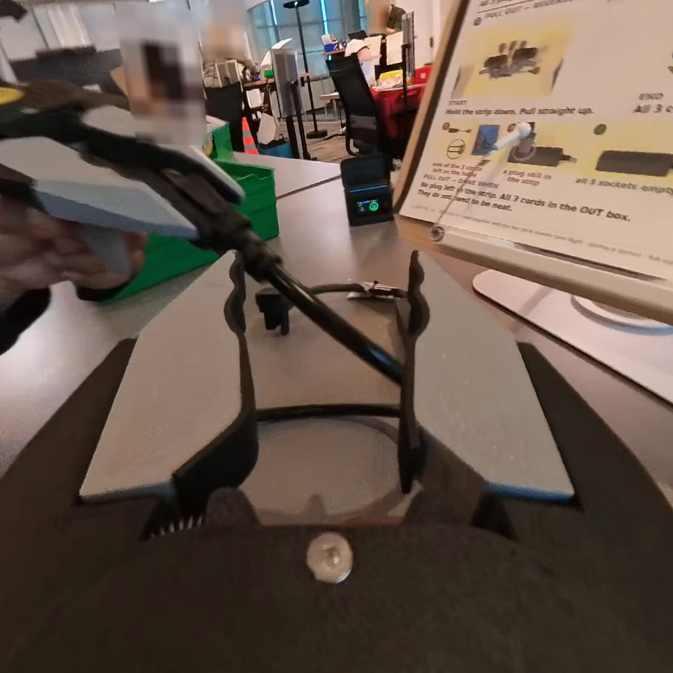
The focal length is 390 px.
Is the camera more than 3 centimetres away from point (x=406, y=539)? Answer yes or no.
Yes.

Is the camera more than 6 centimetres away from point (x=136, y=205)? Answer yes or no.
Yes.

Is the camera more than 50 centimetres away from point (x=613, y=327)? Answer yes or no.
No.

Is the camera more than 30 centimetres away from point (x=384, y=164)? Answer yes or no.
Yes.

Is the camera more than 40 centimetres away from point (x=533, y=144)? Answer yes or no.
No.

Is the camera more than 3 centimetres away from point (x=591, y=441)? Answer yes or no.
Yes.

